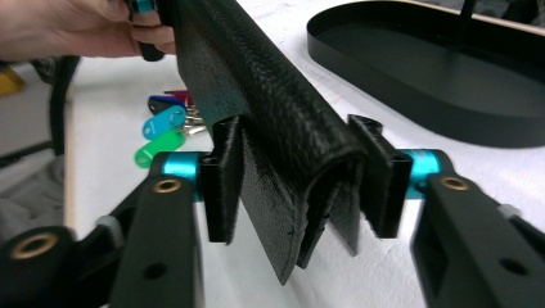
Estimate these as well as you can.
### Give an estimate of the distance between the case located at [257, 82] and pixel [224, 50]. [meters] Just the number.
0.034

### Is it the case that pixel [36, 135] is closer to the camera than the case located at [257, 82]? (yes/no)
no

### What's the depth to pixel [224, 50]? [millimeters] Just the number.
120

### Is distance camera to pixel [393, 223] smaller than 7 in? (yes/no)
yes

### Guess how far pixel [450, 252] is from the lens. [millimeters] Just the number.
60

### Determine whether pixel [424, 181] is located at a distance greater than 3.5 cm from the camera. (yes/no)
yes

